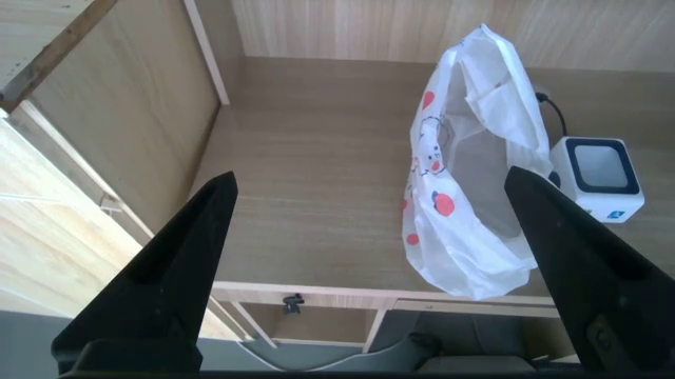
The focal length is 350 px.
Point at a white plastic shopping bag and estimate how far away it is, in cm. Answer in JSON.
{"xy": [477, 131], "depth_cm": 57.6}
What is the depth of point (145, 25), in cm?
42.2
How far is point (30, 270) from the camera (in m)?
0.629
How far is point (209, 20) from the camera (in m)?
0.532
